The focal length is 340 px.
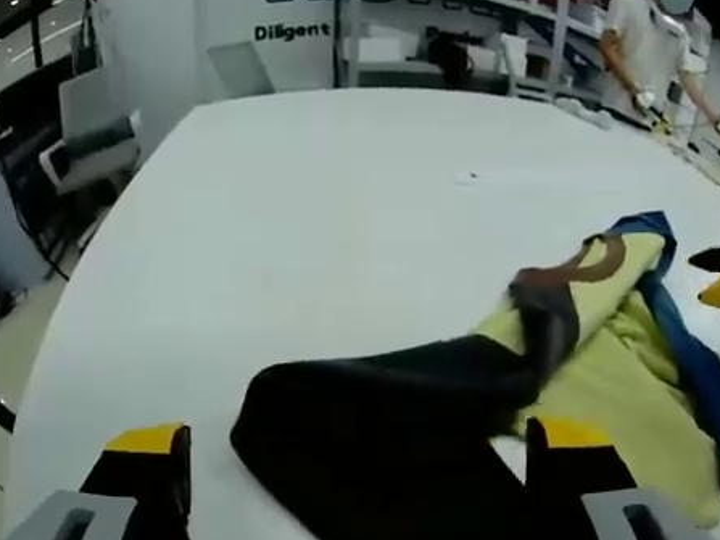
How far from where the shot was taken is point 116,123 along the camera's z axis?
1.379 meters

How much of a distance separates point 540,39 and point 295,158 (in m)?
3.177

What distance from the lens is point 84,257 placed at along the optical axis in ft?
0.945

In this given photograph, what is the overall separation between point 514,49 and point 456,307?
2.480m

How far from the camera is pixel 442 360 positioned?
17.7 cm

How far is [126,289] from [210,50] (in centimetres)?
162.9

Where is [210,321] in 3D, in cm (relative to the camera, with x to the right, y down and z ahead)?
(-11.0, 3.8, 23.3)

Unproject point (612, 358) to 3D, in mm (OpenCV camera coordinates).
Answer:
(190, 66, 198)

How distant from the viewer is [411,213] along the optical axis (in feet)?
1.142

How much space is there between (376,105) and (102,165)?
144.5cm

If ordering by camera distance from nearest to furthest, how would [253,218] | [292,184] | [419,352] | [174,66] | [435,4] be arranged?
1. [419,352]
2. [253,218]
3. [292,184]
4. [174,66]
5. [435,4]

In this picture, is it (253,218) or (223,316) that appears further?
(253,218)

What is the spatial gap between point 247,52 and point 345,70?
705 millimetres

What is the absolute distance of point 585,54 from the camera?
2302 mm

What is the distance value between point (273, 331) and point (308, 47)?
250.1 centimetres

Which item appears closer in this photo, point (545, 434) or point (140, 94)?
point (545, 434)

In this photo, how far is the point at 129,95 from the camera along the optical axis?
1.630 metres

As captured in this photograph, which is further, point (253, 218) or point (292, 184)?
point (292, 184)

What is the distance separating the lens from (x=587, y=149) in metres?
0.612

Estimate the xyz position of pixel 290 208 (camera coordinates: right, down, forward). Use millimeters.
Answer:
(-73, -65, 352)

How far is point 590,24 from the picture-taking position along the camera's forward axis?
5.596 ft

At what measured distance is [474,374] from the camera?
0.533 feet

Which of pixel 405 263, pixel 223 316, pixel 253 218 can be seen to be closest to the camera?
pixel 223 316
